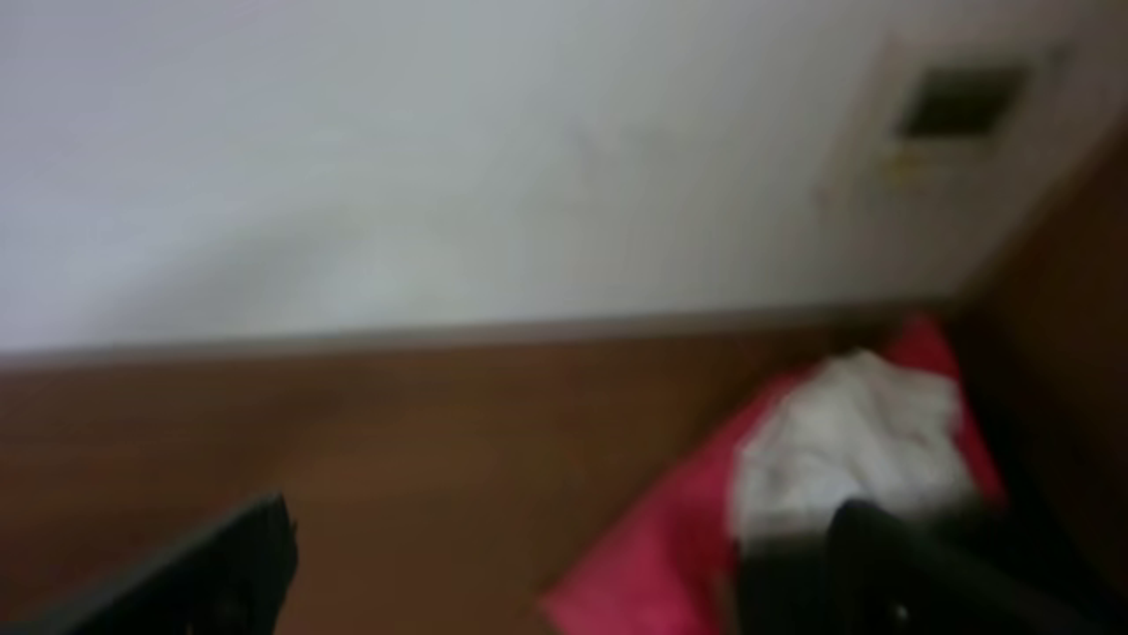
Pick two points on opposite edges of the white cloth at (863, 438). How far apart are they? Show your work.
True size ≈ 17.0 cm
Opposite edges: (738, 461), (958, 422)
Size in the image = √((958 − 738)² + (461 − 422)²) = 223 px
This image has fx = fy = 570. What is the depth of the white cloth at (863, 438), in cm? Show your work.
Distance from the camera = focal length × true size / size in the image = 570 × 17.0 / 223 = 43.5 cm
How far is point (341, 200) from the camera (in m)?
0.392
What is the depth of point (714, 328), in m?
0.532
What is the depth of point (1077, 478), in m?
0.454
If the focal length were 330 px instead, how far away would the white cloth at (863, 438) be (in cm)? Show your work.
Distance from the camera = focal length × true size / size in the image = 330 × 17.0 / 223 = 25.2 cm
